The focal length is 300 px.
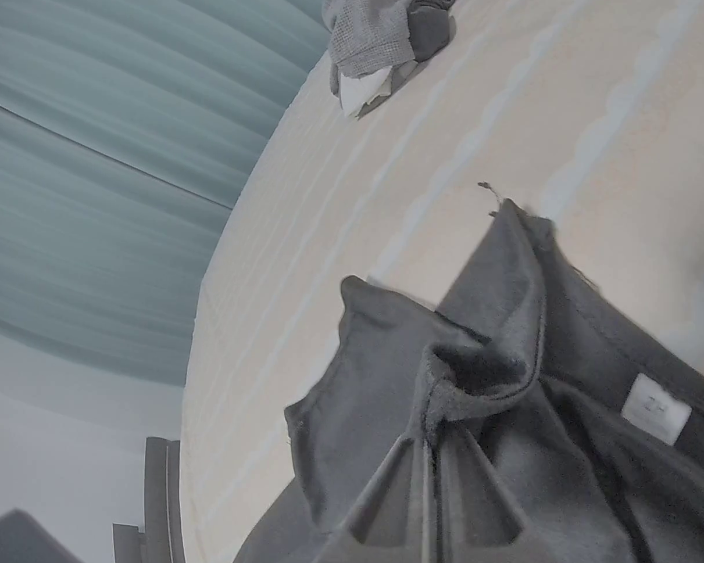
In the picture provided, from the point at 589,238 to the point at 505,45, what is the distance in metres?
0.173

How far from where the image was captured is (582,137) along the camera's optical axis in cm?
10.2

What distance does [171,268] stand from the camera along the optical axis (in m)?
1.729

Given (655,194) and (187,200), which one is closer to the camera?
(655,194)

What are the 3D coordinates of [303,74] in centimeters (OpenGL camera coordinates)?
(-26.7, 95.2, -125.5)

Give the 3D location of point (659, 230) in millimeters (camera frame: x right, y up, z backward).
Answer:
(105, 18, -69)

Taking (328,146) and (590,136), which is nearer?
(590,136)

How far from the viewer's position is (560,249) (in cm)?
10.2

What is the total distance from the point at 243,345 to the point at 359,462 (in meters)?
0.334

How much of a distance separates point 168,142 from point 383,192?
5.035ft

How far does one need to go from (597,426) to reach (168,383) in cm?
288.5

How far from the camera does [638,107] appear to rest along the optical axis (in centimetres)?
8.0

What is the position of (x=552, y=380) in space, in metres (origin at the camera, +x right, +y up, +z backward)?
(0.066, -0.035, -0.084)

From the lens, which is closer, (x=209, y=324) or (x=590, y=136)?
(x=590, y=136)

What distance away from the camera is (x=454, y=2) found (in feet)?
0.842

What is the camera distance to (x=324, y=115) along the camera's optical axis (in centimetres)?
49.9

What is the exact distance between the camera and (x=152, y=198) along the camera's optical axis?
145.5 centimetres

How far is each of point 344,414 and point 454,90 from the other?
0.244 meters

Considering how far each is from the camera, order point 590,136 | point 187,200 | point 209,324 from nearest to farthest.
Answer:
point 590,136 → point 209,324 → point 187,200

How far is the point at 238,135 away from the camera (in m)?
1.375

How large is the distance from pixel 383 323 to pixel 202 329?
3.147 feet

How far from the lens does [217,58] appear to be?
1.136m

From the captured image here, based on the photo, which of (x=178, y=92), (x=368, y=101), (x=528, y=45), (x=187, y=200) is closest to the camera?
(x=528, y=45)
